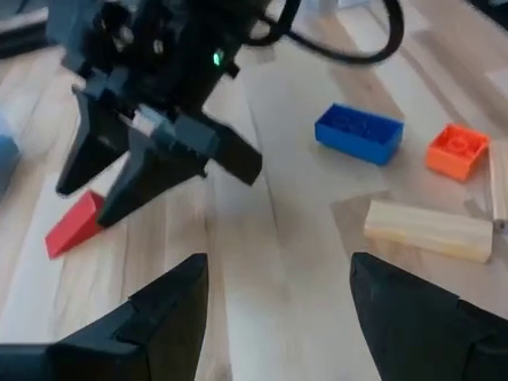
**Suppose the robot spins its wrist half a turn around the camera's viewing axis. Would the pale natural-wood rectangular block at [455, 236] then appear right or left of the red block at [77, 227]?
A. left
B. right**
A

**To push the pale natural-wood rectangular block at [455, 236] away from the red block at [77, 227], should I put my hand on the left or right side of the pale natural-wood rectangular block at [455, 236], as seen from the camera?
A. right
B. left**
B

